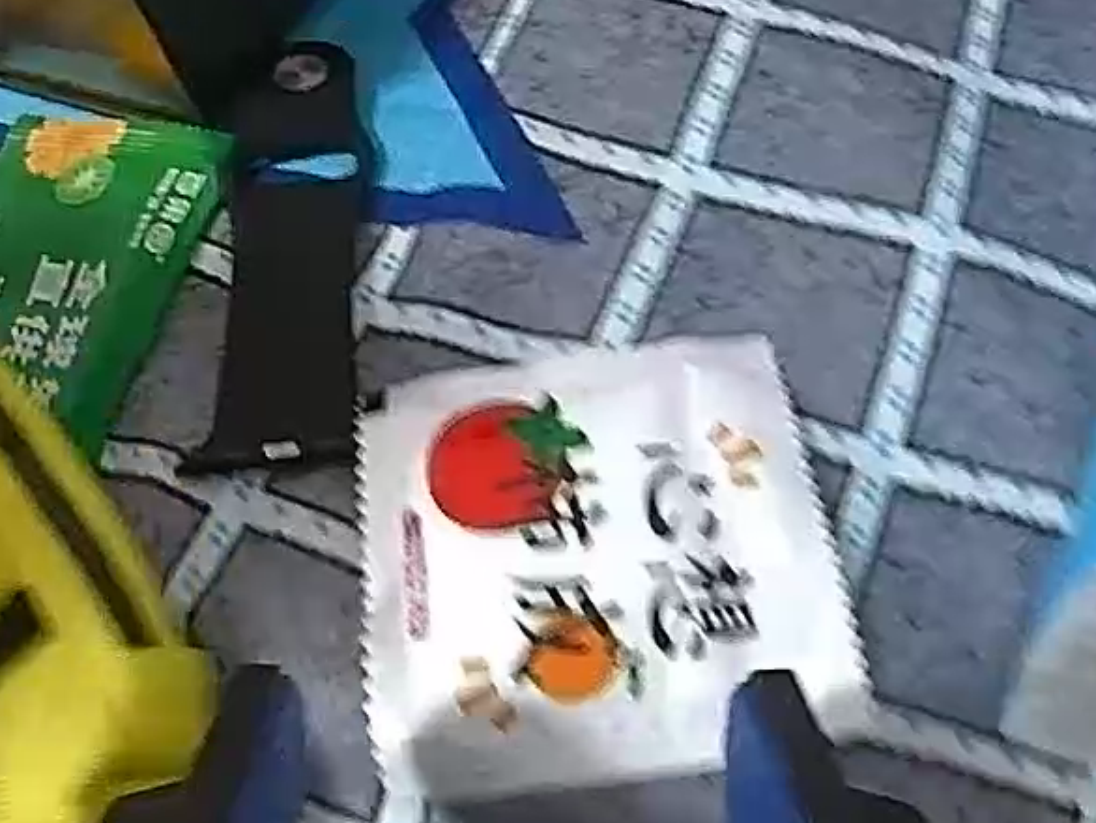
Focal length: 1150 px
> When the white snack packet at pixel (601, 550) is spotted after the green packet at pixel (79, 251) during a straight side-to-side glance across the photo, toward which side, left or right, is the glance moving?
right
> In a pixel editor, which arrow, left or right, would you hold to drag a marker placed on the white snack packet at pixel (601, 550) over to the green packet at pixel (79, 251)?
left
